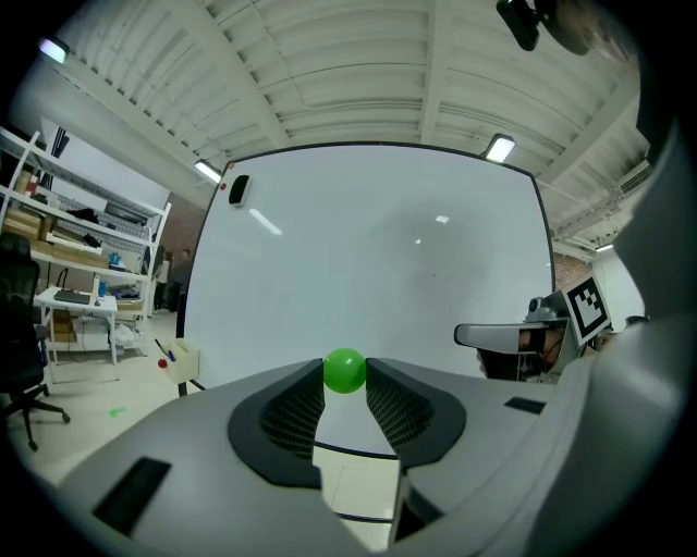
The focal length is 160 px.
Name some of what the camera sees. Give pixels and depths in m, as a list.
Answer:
- large whiteboard (370, 262): 0.379 m
- small green ball magnet (345, 371): 0.100 m

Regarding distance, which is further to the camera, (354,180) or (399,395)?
(354,180)

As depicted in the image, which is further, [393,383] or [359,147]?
[359,147]

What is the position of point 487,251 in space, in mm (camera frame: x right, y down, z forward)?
(355, -62, 338)

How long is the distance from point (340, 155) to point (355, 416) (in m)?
0.73

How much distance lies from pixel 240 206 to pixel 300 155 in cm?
26.8

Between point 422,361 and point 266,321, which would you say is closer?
point 422,361

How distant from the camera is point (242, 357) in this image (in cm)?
39.4

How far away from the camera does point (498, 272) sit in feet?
1.07

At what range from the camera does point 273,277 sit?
41.2 centimetres

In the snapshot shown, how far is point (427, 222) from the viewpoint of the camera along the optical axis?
373 mm

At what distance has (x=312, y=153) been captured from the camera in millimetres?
467

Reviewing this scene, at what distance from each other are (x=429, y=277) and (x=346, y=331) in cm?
22.5

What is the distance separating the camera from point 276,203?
17.76 inches

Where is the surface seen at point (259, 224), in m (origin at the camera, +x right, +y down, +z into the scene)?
(-0.258, -0.156, 0.448)

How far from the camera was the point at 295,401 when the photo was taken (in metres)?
0.07

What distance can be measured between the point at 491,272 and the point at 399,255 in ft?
0.80

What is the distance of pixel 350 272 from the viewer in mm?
383
